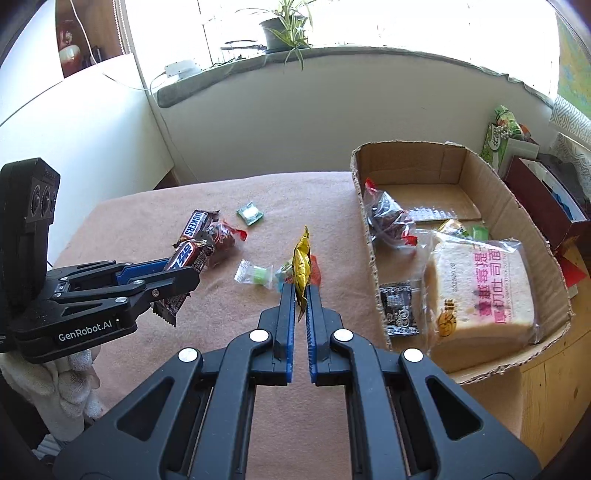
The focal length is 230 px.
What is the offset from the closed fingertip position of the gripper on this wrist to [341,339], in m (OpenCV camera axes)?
(0.015, 0.002, -0.054)

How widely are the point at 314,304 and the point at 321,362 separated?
3.3cm

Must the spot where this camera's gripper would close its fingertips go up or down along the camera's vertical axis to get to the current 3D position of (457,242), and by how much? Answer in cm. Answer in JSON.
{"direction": "up", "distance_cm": 2.9}

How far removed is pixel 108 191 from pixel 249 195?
0.537 metres

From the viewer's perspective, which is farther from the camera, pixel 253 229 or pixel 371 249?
pixel 253 229

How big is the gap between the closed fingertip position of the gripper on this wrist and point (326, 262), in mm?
99

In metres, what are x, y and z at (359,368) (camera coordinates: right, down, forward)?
(0.020, 0.043, 0.061)

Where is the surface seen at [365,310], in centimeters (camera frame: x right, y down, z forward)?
(5.8, 6.6, 18.1)

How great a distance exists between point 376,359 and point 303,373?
0.111 metres

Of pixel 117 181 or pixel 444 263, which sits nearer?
pixel 444 263

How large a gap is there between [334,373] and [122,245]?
0.383 metres

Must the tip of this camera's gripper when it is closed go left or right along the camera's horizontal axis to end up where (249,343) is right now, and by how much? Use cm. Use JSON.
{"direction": "left", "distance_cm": 1.8}

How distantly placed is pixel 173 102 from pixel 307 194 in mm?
669

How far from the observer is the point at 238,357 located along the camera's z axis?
0.066 metres

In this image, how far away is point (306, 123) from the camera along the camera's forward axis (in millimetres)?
642

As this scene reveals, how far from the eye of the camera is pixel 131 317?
0.090m

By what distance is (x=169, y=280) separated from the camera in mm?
135

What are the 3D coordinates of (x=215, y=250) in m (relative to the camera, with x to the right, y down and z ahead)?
(-0.087, 0.018, 0.233)

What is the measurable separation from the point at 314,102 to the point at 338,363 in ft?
2.219

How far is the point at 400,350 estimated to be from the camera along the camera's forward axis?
146mm

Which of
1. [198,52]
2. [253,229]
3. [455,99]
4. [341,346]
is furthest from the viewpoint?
[198,52]

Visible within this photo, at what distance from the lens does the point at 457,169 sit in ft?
0.823

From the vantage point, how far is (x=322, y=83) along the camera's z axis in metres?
0.544

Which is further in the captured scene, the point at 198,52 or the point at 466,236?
the point at 198,52

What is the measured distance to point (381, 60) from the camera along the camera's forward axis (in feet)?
1.519

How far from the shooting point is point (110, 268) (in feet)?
0.446

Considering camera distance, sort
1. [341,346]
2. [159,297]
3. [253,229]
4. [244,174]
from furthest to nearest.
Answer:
[244,174], [253,229], [159,297], [341,346]
